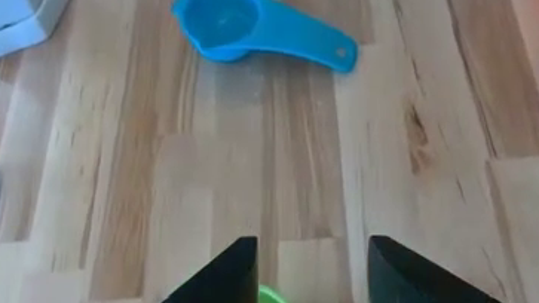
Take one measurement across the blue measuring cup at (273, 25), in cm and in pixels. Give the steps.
Actual size ≈ 12.0 cm
Opposite edges: (177, 17), (340, 31)
Apparent size = √((340 − 177)² + (31 − 17)²) = 164 px
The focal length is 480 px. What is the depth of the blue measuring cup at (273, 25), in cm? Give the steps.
Depth = focal length × actual size ÷ apparent size = 480 × 12.0 ÷ 164 = 35.1 cm
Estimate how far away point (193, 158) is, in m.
0.344
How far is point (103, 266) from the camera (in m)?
0.322
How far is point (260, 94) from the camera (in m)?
0.356
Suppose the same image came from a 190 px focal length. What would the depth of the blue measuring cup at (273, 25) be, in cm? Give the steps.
Depth = focal length × actual size ÷ apparent size = 190 × 12.0 ÷ 164 = 13.9 cm
